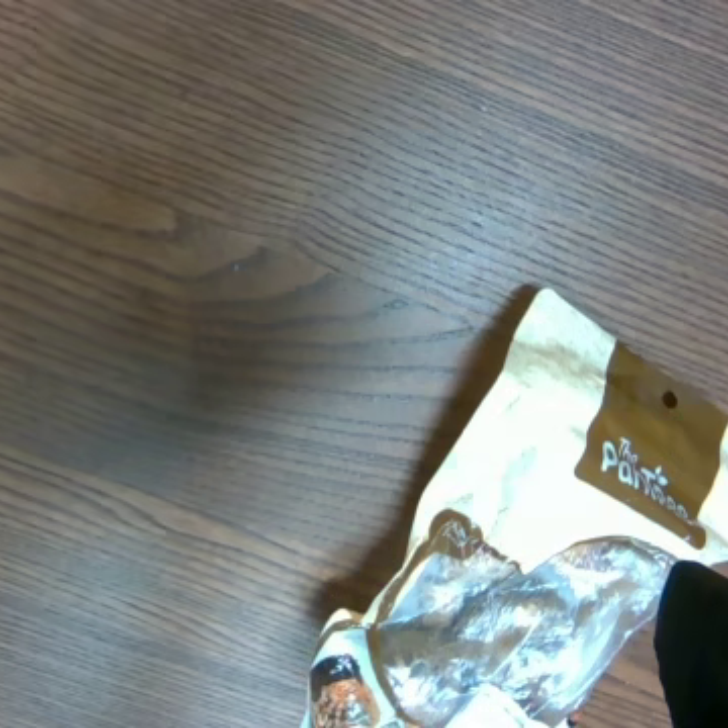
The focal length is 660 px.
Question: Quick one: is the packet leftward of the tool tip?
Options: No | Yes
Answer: No

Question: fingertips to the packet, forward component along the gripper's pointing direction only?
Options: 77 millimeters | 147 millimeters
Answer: 147 millimeters

